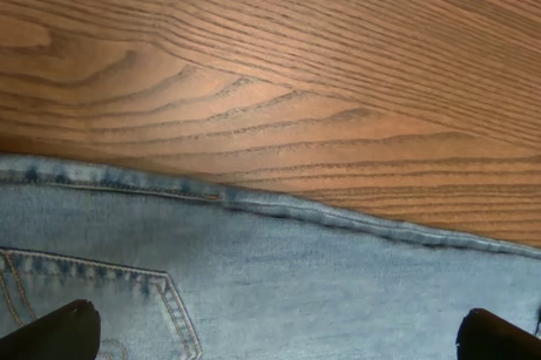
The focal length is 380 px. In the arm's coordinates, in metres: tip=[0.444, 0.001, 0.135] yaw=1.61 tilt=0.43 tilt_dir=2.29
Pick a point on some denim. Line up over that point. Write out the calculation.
Denim: pixel (316, 292)
Spot straight below the gripper: (199, 200)
Error right in the image ≈ 0.079 m
Error up in the image ≈ -0.072 m
Image right, in the arm's axes = (cos(yaw), sin(yaw)) = (cos(1.61), sin(1.61)) = (-0.039, 0.999)
Image up, in the arm's axes = (-sin(yaw), cos(yaw)) = (-0.999, -0.039)
Move = error right × image right + error up × image up = 0.079 × (-0.039, 0.999) + (-0.072) × (-0.999, -0.039) = (0.069, 0.082) m
New position = tip + move = (0.444, 0.001) + (0.069, 0.082) = (0.513, 0.083) m
Length of the move = √(0.069² + 0.082²) = 0.107 m
Already lined up (within 0.02 m)? 0.107 ≥ 0.02, so no
